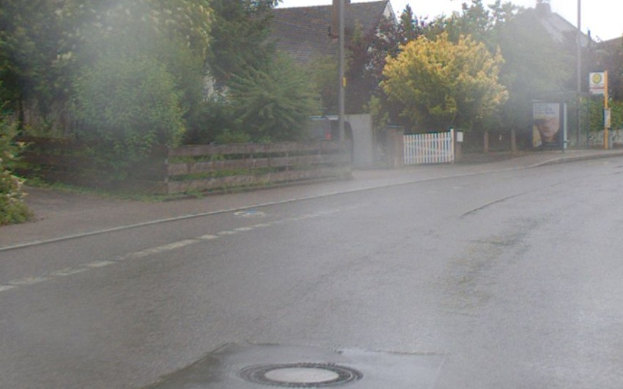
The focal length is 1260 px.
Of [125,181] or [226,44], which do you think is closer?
[125,181]

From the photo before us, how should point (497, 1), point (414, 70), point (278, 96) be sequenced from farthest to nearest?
1. point (497, 1)
2. point (414, 70)
3. point (278, 96)

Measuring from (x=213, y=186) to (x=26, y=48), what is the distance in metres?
4.96

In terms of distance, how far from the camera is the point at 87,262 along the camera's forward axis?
1314 centimetres

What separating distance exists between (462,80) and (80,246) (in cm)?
3047

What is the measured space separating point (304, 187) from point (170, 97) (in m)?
5.07

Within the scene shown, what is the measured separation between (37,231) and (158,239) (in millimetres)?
1529

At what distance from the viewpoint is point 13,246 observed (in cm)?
1444

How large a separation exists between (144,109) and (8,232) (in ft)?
23.4

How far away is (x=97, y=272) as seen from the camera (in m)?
12.4

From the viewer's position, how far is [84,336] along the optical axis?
896 centimetres

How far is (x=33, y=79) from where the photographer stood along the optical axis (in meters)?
26.4

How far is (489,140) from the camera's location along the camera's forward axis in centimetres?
4802

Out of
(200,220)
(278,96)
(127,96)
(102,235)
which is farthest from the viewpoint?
(278,96)

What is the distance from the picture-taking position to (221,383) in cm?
733

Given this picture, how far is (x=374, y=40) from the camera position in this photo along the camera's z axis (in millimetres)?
58098

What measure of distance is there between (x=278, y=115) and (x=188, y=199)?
713 cm

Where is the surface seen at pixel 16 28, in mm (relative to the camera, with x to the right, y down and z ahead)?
(-6009, -3239, 26355)

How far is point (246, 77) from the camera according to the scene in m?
30.9

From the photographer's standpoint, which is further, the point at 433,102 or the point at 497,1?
the point at 497,1

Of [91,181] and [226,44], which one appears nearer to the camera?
[91,181]

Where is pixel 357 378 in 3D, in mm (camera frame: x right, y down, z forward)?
(279, 1043, 7612)

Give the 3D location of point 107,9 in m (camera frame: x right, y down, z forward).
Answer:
(-4.12, -3.59, 25.95)
